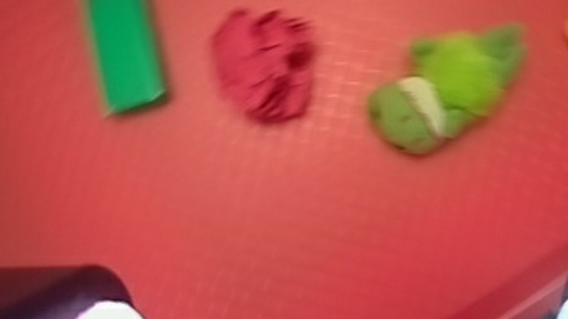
If a laser pointer's dot moved from the green plush turtle to the green block at (x=117, y=10) on a screen displaying this picture, would it travel right or left?
Answer:
Left
Which side should I shove the green plush turtle from, right or left, so it slides out of the frame across the closer side edge?
Answer:
Left
Moving sideways, through which edge could the green block at (x=117, y=10) leave the frame after the shorter trip: right or left?
Answer:
Left
In pixel coordinates with the origin at the top-left and y increasing downward, which has the smaller y value: the green block at (x=117, y=10) or the green plush turtle?
Answer:
The green block
